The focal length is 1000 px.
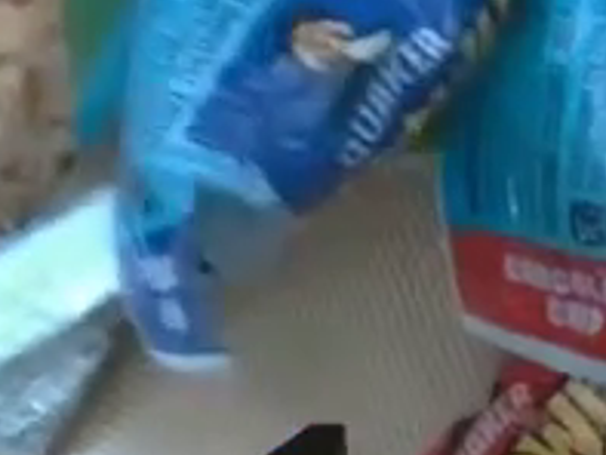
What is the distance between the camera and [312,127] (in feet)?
0.302

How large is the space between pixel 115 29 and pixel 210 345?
4.9 centimetres

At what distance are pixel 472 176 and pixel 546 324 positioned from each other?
0.058 feet

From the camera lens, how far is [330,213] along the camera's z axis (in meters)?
0.147

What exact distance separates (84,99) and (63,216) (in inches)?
0.61

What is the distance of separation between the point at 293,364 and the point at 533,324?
53 mm

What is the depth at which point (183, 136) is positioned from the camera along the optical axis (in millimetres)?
93

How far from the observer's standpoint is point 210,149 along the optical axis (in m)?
0.092

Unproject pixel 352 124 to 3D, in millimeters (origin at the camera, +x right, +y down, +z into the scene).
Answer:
(5, -9, 93)

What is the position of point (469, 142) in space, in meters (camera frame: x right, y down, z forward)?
(0.018, -0.009, 0.106)

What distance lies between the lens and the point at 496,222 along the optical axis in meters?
0.105

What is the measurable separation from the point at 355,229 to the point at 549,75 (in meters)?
0.053

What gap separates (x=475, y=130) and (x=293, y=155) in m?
0.023

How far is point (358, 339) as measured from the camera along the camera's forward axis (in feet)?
0.476

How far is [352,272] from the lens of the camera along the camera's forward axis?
0.477 feet

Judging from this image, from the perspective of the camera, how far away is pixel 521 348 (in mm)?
107

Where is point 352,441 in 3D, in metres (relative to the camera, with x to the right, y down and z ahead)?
(0.008, 0.031, 0.145)

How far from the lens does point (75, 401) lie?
0.159 metres
